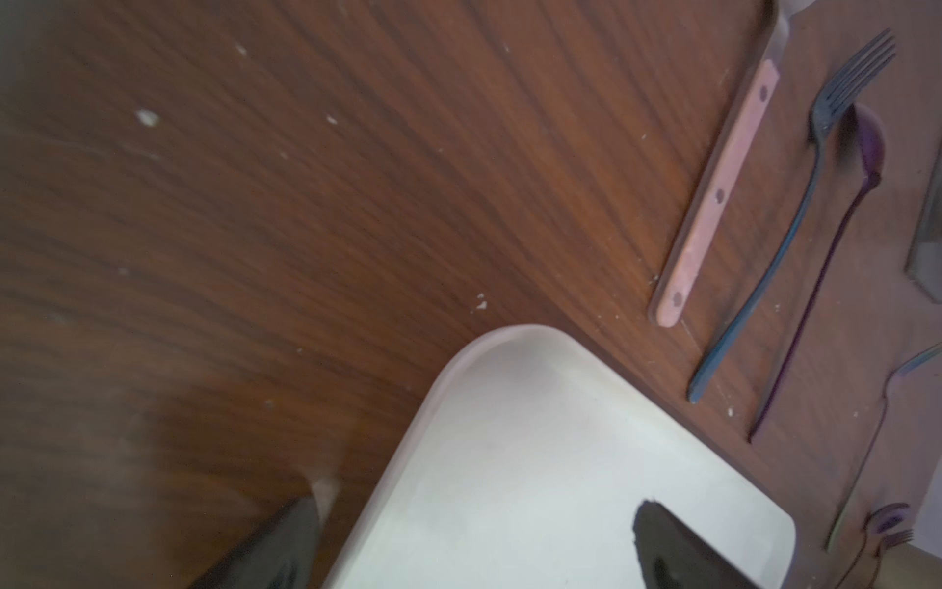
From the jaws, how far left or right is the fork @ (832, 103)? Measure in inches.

8.5 in right, roughly.

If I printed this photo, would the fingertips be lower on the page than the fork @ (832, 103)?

Yes.

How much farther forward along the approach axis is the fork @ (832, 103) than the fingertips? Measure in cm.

16.9 cm along the approach axis.

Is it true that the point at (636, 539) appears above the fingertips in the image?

No.

